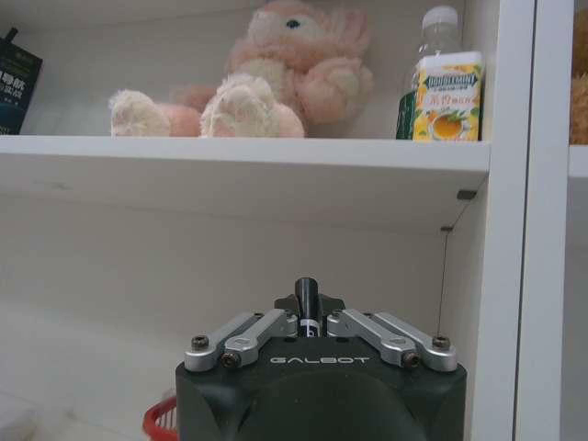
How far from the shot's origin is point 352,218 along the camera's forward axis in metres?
0.388

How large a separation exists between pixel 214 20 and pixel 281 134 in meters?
0.414

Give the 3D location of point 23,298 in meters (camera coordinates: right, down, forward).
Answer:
(-0.453, 0.126, 0.607)

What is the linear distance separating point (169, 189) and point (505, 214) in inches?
12.45

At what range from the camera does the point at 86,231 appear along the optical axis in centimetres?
59.0

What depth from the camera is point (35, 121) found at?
685mm

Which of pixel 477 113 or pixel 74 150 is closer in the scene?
pixel 477 113

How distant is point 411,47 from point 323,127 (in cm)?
15.5

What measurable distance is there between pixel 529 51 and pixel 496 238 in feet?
0.367

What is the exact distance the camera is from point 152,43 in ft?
2.042

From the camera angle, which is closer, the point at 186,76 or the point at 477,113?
the point at 477,113

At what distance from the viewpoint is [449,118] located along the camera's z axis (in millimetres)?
244

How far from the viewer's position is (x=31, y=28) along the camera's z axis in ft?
2.356

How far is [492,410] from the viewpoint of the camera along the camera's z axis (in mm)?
180

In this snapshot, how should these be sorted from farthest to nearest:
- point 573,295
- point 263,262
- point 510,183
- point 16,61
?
point 16,61
point 263,262
point 573,295
point 510,183

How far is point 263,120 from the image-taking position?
27.4cm

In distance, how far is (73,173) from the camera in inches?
14.81

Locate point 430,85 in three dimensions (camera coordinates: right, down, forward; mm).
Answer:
(100, -98, 253)

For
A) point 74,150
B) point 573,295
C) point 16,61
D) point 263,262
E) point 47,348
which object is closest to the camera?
point 74,150

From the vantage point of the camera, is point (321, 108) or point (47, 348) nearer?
point (321, 108)

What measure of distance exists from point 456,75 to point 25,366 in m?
0.720

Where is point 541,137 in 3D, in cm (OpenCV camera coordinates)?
(13.9, -4.8, 19.7)

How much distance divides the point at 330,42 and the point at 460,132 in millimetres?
236
